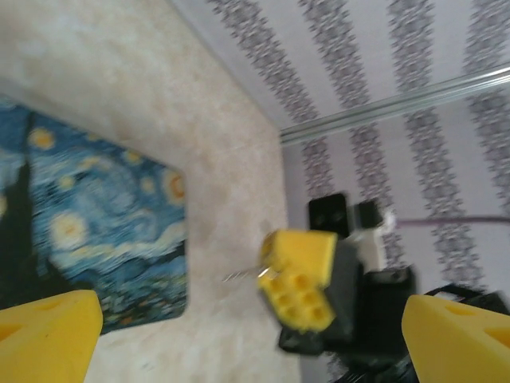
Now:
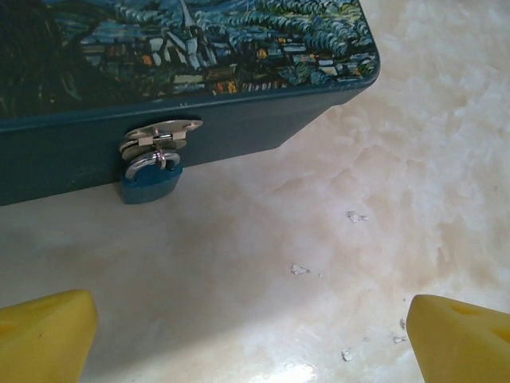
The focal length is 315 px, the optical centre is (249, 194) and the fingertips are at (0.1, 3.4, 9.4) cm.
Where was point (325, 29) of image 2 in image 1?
[170, 289]
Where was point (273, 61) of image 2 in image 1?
[145, 308]
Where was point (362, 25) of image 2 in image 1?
[184, 286]
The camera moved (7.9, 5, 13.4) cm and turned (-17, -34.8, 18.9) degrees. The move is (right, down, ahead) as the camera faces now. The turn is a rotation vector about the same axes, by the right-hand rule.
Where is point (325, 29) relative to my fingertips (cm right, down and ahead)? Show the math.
In image 1: (170, 289)
Lens distortion: small
With the camera's turn undone = (170, 289) rotated by (17, 34.8, -18.9) degrees = (386, 182)
Parallax in y = 182 - 29 = 153 px
Pixels from centre = 182 - 194 = -12 px
Depth = (focal length * move down - pixels from centre * move ahead) / parallax = (315 * 5 - (-12) * 13.4) / 153 = (1575 - (-160.8)) / 153 = 1735.8 / 153 = 11.3 cm
Right of the camera = (x - centre x) * depth / focal length = (325 - 249) * 11.3 / 315 = 2.7 cm
Down from the camera = (y - centre y) * depth / focal length = (29 - 194) * 11.3 / 315 = -5.9 cm
Offset = (right, down, depth) - fingertips = (2.7, -5.9, 11.3) - (0.1, 3.4, 9.4) = (2.6, -9.3, 1.9) cm
Between the fingers? no
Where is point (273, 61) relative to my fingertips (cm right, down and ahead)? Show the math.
In image 1: (145, 308)
Lens distortion: small
With the camera's turn undone = (145, 308) rotated by (17, 34.8, -18.9) degrees = (367, 204)
Parallax in y = 204 - 61 = 143 px
Pixels from centre = 204 - 194 = 10 px
Depth = (focal length * move down - pixels from centre * move ahead) / parallax = (315 * 5 - 10 * 13.4) / 143 = (1575 - 134) / 143 = 1441 / 143 = 10.1 cm
Right of the camera = (x - centre x) * depth / focal length = (273 - 249) * 10.1 / 315 = 0.8 cm
Down from the camera = (y - centre y) * depth / focal length = (61 - 194) * 10.1 / 315 = -4.3 cm
Offset = (right, down, depth) - fingertips = (0.8, -4.3, 10.1) - (0.1, 3.4, 9.4) = (0.7, -7.7, 0.7) cm
Between the fingers? no
